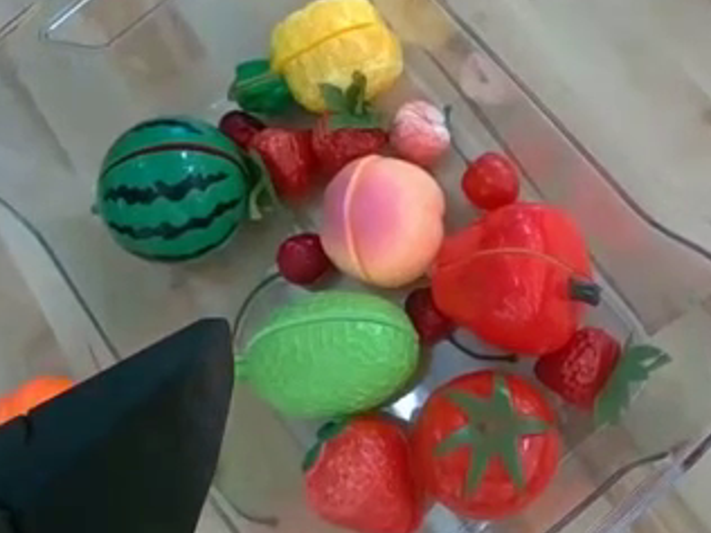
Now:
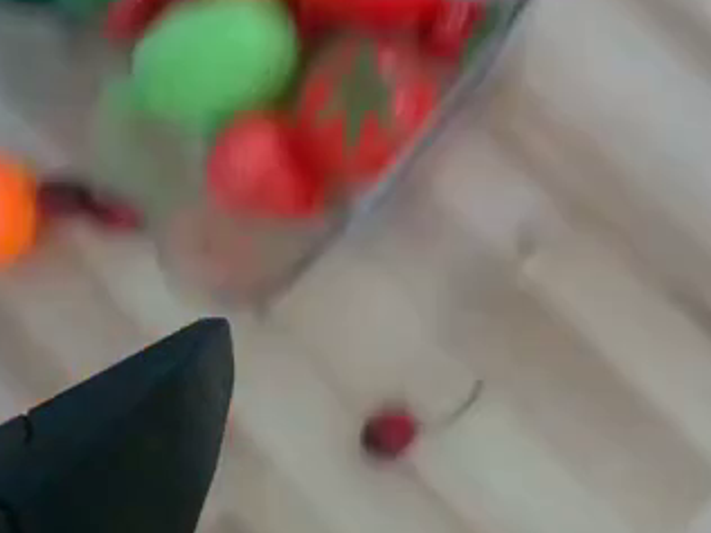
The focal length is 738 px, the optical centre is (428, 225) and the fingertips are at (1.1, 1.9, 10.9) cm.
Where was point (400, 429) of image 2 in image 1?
out of view
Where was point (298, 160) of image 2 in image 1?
[407, 484]
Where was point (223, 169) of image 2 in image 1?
[330, 475]
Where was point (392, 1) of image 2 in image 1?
[530, 339]
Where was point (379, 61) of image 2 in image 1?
[508, 400]
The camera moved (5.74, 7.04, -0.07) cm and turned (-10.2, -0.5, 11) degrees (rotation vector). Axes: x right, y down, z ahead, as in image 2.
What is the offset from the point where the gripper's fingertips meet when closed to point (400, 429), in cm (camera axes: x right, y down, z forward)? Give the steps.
Same point in image 1: out of view, so can't triangulate
Depth by eye ≈ 30.3 cm
Right of the camera = (x - centre x) · depth / focal length = (400 - 428) · 30.3 / 738 = -1.1 cm
Down from the camera = (y - centre y) · depth / focal length = (429 - 225) · 30.3 / 738 = 8.4 cm
From the fingertips = (right, down, depth) - fingertips = (-1.1, 8.4, 30.3) - (1.1, 1.9, 10.9) = (-2.2, 6.5, 19.4) cm
Between the fingers? no
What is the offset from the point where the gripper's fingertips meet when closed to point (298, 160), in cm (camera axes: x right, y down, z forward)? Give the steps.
Same point in image 1: (407, 484)
Lens distortion: small
With the camera's turn undone = (407, 484) rotated by (10.2, 0.5, -11) degrees = (450, 343)
Disparity in y = 343 - 160 = 183 px
Pixels from centre = 343 - 225 = 118 px
Depth = (focal length · move down - pixels from centre · move ahead) / disparity = (738 · 7.04 - 118 · (-0.07)) / 183 = (5195.52 - (-8.26)) / 183 = 5203.78 / 183 = 28.4 cm
Right of the camera = (x - centre x) · depth / focal length = (298 - 428) · 28.4 / 738 = -5.0 cm
Down from the camera = (y - centre y) · depth / focal length = (160 - 225) · 28.4 / 738 = -2.5 cm
From the fingertips = (right, down, depth) - fingertips = (-5.0, -2.5, 28.4) - (1.1, 1.9, 10.9) = (-6.1, -4.4, 17.5) cm
Between the fingers? no
